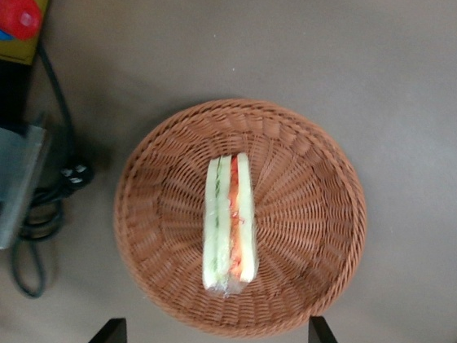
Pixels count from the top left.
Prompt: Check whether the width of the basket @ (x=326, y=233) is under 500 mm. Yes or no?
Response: yes

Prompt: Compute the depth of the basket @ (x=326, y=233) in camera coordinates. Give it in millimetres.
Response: The depth is 407 mm.

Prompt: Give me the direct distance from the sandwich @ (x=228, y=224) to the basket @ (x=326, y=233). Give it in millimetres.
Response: Roughly 145 mm.

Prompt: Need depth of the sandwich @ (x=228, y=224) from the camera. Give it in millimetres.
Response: About 324 mm.

